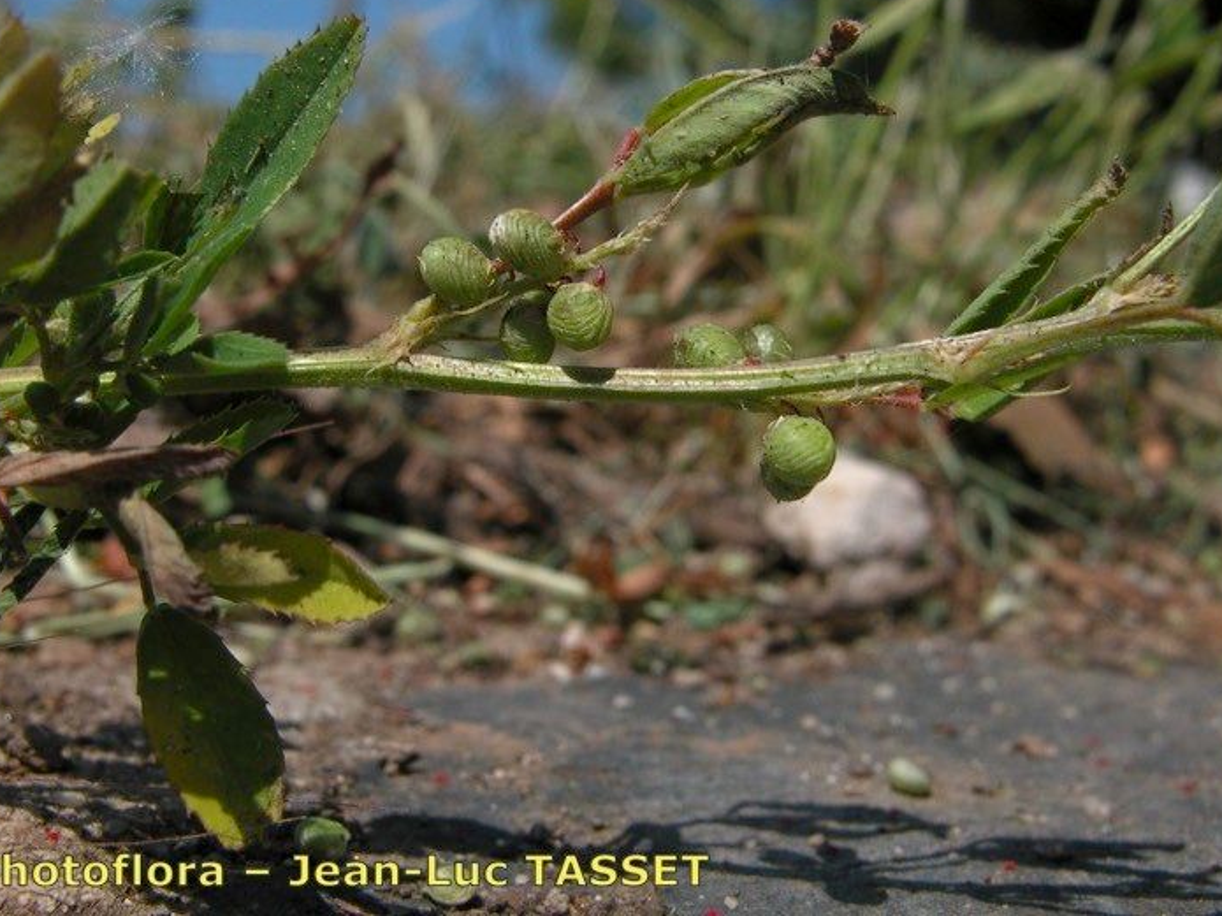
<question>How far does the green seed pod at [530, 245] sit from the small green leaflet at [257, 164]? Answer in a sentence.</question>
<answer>The actual distance between the small green leaflet at [257, 164] and the green seed pod at [530, 245] is close to 16 millimetres.</answer>
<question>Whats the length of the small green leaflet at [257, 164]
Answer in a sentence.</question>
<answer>Measured along its longest side, the small green leaflet at [257, 164] is about 18 millimetres.</answer>
